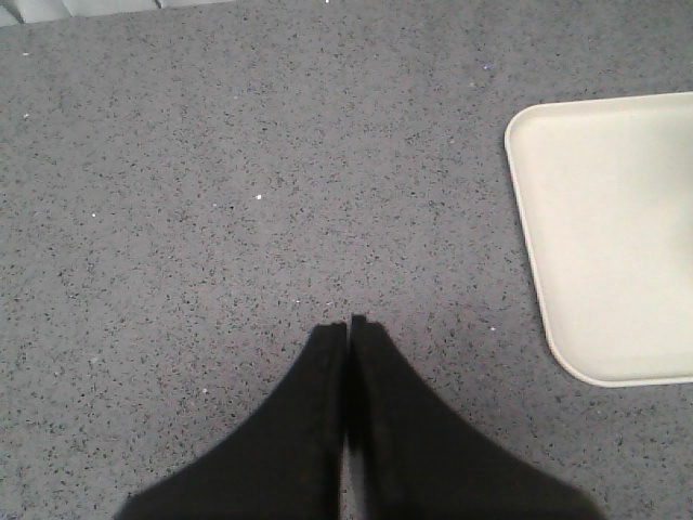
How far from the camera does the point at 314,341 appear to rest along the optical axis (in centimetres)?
11.3

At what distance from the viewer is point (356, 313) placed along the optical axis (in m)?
0.376

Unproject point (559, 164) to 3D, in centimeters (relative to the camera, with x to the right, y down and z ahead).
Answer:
(16.5, -5.6, 41.6)

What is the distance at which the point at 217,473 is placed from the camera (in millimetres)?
66

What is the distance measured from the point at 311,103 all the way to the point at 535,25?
217mm

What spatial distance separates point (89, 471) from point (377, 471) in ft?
1.115

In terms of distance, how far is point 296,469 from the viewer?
6.7cm

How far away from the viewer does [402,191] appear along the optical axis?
0.419 m

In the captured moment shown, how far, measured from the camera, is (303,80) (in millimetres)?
477

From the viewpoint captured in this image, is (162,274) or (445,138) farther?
(445,138)

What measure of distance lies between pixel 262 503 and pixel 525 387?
0.319 metres

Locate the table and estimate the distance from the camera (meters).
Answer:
(218,163), 0.443 meters

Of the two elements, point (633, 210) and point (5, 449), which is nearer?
point (5, 449)

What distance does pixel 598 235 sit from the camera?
387 mm

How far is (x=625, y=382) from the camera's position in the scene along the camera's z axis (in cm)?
33.5

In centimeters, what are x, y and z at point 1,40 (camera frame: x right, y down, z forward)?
(-34.0, -19.2, 52.6)

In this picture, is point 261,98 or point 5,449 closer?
point 5,449

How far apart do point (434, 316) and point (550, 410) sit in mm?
92
